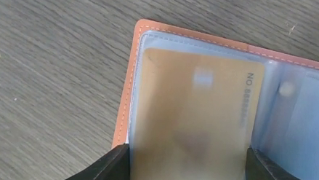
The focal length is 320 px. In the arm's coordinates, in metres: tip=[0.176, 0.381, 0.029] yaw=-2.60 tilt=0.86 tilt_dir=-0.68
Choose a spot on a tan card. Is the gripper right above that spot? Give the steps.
Tan card: at (195, 137)
Spot straight below the gripper: (186, 155)
Gap right in the image: about 0.005 m
Gap up in the image: about 0.010 m
Image right, in the arm's axes = (cos(yaw), sin(yaw)) = (cos(-2.60), sin(-2.60)) = (-0.857, -0.516)
Image up, in the arm's axes = (-sin(yaw), cos(yaw)) = (0.516, -0.857)
Move = gap right * image right + gap up * image up = 0.005 * (-0.857, -0.516) + 0.010 * (0.516, -0.857) = (0.001, -0.011) m
New position = tip + move = (0.176, 0.381) + (0.001, -0.011) = (0.177, 0.370) m
Length of the move = sqrt(0.001^2 + (-0.011)^2) = 0.011 m
Lined up (within 0.02 m)? 0.011 < 0.02, so yes
